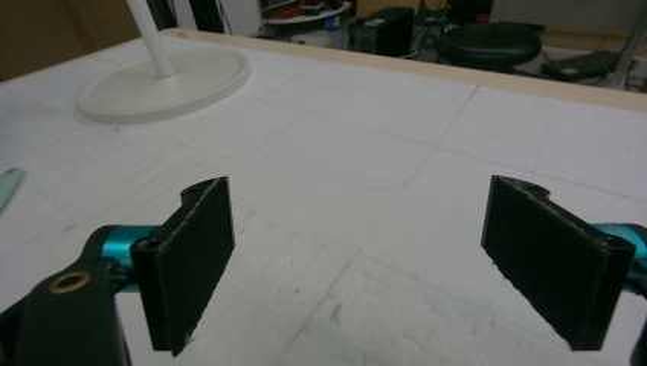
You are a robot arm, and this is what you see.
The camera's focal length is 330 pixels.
Order the point at (371, 162) and the point at (251, 115) by distance to the camera: which is closest?
The point at (371, 162).

How far back from the lens is the point at (331, 156)?
Approx. 10.7 inches.

Looking at this photo, what's the depth of the point at (380, 151)?
Approx. 10.7 inches.

